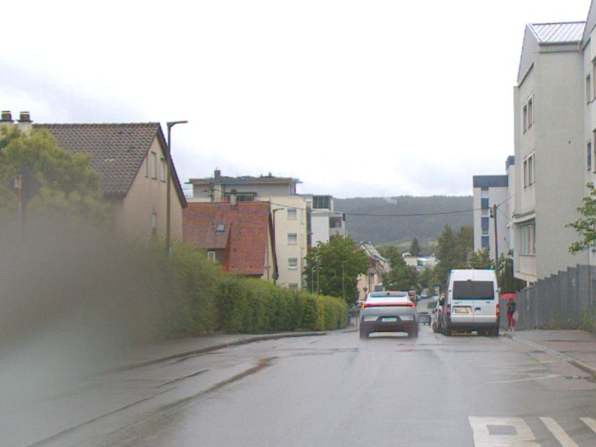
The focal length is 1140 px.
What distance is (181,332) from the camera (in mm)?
36319

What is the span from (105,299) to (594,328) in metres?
16.1

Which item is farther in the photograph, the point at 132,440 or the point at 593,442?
the point at 132,440

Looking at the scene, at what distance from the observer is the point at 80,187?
31.2 metres

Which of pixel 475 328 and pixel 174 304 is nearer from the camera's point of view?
pixel 174 304

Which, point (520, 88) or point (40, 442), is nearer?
point (40, 442)

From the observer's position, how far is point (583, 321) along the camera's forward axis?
37.0 metres

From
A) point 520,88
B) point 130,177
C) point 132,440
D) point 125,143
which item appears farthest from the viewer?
point 520,88

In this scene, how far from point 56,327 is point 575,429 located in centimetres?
1465

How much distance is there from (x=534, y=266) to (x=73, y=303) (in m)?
47.3

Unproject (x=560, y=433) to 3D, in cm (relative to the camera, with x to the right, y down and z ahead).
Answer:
(266, 204, 1132)

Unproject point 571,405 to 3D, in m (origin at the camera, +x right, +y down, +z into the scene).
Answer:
(3.39, 2.16, 13.84)

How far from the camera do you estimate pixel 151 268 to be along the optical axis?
104 feet

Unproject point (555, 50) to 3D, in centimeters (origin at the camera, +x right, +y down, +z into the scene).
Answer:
(1410, -910, 6167)

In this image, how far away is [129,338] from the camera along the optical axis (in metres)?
30.2

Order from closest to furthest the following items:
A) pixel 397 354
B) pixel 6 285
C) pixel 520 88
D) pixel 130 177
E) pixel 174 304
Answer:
pixel 6 285 → pixel 174 304 → pixel 397 354 → pixel 130 177 → pixel 520 88

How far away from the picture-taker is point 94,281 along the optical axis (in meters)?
26.3

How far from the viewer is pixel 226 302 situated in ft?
150

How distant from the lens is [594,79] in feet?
186

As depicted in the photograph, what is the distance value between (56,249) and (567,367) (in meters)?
10.5

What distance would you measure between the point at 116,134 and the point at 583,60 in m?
25.7

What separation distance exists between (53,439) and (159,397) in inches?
185

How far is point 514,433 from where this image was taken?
11194mm
